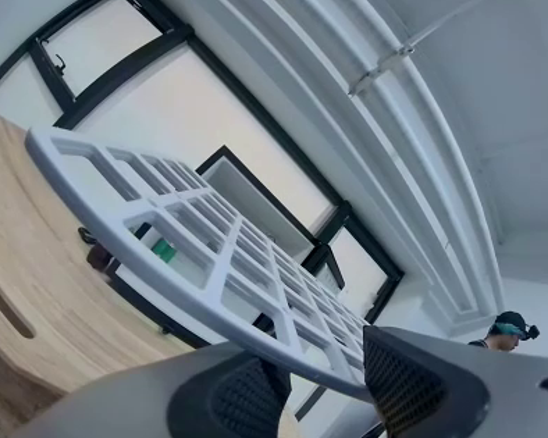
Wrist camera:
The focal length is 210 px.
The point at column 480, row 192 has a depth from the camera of 1.52 meters.
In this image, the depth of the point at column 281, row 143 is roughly 1.35 meters.
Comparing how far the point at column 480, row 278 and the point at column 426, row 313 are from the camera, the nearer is the point at column 480, row 278.
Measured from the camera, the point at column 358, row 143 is 1.18 meters away.
